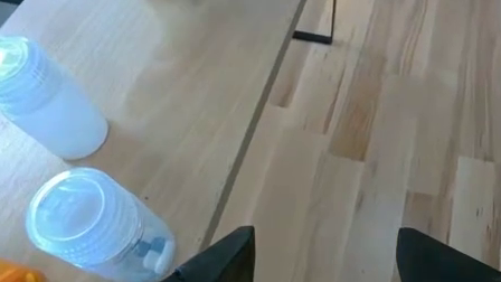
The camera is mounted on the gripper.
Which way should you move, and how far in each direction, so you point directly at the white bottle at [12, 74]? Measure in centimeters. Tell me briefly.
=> You'd go 13.2 centimeters to the left and 4.7 centimeters up.
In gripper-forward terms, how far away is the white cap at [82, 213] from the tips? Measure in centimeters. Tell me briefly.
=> Around 0.9 centimeters to go.
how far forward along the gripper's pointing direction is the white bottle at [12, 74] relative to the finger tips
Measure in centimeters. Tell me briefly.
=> 6.1 centimeters ahead.
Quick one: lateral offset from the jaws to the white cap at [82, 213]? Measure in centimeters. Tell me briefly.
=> 8.1 centimeters to the left, more or less.
